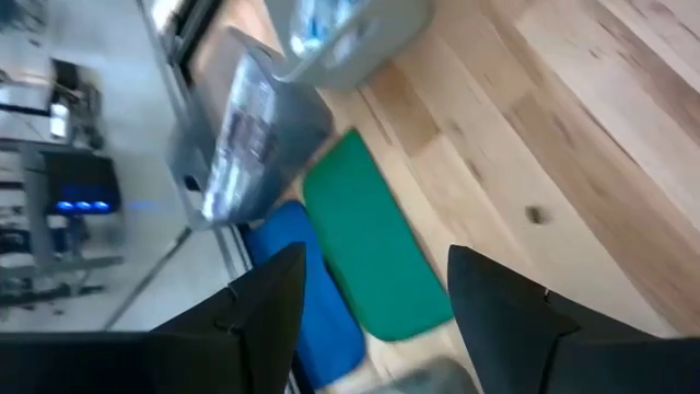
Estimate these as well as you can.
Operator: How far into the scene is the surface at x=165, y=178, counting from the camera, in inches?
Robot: 98.8
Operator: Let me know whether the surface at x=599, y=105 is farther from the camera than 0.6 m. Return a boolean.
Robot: false
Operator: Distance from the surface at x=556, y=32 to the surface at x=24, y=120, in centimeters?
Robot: 467.8
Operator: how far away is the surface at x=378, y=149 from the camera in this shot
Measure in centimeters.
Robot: 33.9
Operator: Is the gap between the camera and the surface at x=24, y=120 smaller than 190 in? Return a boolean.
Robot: true
